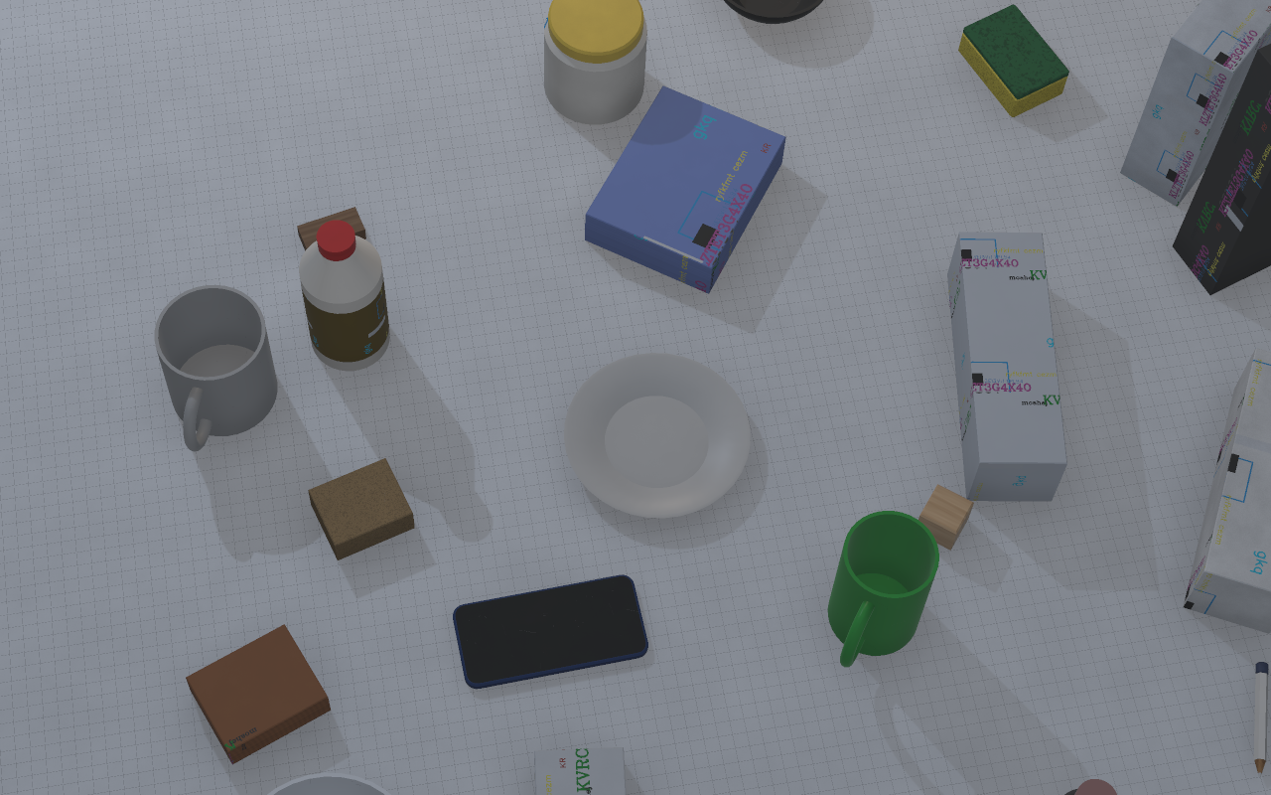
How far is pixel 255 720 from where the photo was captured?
176.1cm

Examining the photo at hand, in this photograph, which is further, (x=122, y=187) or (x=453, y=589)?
(x=122, y=187)

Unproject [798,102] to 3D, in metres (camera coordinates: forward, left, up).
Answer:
(2.088, -0.146, 0.263)

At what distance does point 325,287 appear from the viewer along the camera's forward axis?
1.841 meters

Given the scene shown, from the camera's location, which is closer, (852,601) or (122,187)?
(852,601)

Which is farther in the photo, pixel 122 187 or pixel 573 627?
pixel 122 187

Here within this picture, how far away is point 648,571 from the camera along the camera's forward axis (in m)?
1.862

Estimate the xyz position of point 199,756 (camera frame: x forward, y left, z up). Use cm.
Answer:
(177.6, 33.2, -27.3)

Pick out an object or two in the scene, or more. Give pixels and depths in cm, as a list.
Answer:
- mug [214,348]: 194.3 cm
- box [258,694]: 177.1 cm

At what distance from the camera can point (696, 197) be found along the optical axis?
1.986 m

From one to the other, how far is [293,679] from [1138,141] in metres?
0.852

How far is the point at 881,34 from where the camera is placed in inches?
83.78

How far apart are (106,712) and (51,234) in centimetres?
44.2

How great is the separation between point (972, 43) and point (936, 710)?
626mm

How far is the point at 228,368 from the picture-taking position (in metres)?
1.934

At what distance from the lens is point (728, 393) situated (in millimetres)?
1924

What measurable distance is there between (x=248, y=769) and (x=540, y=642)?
24.3 centimetres

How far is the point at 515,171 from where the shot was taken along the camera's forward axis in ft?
6.702
